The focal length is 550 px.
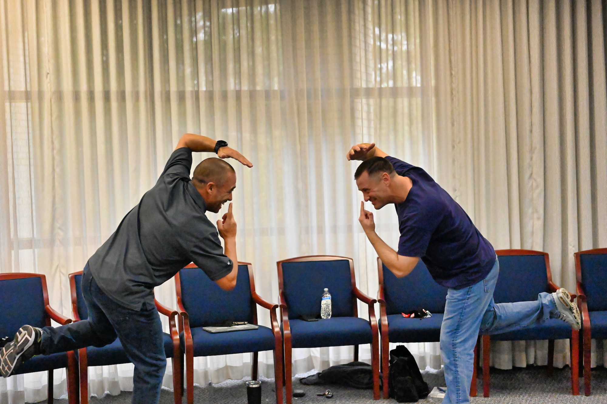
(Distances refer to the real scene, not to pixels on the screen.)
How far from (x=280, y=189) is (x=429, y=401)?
2.04 meters

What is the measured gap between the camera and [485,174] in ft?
15.7

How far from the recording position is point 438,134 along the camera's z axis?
4.80 m

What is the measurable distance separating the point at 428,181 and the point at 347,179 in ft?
5.85

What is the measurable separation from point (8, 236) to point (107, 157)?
0.98 m

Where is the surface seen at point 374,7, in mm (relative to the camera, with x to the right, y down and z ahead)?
(614, -1680, 4750)

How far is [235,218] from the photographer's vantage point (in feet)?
15.3

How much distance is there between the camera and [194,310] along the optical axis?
166 inches

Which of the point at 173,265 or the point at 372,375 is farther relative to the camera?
the point at 372,375

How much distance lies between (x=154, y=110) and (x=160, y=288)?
1.48 m

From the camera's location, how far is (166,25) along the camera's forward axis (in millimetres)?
4637

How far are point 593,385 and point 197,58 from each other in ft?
13.4

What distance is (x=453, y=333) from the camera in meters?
2.97

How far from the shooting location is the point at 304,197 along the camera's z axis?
187 inches

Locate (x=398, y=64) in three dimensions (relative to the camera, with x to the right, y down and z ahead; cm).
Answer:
(83, -119, 478)

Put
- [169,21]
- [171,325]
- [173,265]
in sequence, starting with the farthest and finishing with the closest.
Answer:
[169,21], [171,325], [173,265]

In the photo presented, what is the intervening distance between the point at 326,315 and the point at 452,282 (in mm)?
1554

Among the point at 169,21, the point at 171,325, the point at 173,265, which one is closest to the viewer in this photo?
the point at 173,265

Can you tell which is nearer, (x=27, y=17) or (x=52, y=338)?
(x=52, y=338)

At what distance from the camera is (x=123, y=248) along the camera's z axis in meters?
2.76

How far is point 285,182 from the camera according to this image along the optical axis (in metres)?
4.77

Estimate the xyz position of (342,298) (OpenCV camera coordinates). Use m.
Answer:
(0.31, 0.78, 4.42)

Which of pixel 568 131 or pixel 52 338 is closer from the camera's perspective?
pixel 52 338
